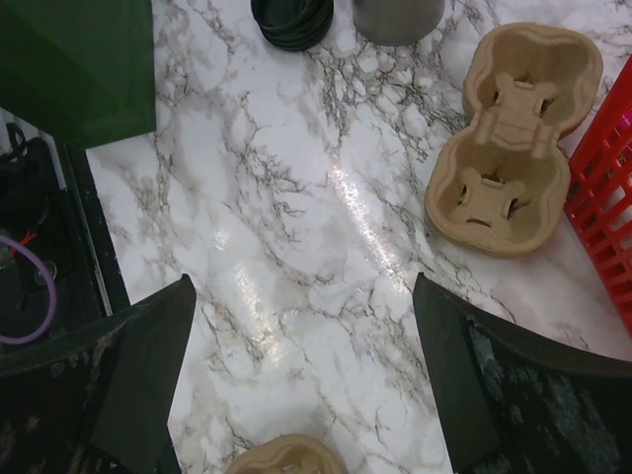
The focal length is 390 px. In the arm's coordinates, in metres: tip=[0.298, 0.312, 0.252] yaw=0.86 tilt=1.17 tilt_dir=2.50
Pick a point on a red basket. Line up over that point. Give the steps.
Red basket: pixel (599, 195)
Going straight down, the gripper lands at: (355, 329)
Offset right in the picture ≈ 0.192 m
Offset up in the picture ≈ 0.086 m
Picture right, in the arm's axes = (cos(yaw), sin(yaw)) = (cos(0.86), sin(0.86)) = (0.652, 0.758)
Picture up, in the arm's axes = (-sin(yaw), cos(yaw)) = (-0.758, 0.652)
Move = offset right × picture right + offset up × picture up = 0.192 × (0.652, 0.758) + 0.086 × (-0.758, 0.652) = (0.060, 0.202) m
Goal = tip + move = (0.298, 0.312) + (0.060, 0.202) = (0.358, 0.514) m
Distance to move = √(0.060² + 0.202²) = 0.211 m
Lined up already (within 0.02 m)? 0.211 ≥ 0.02, so no
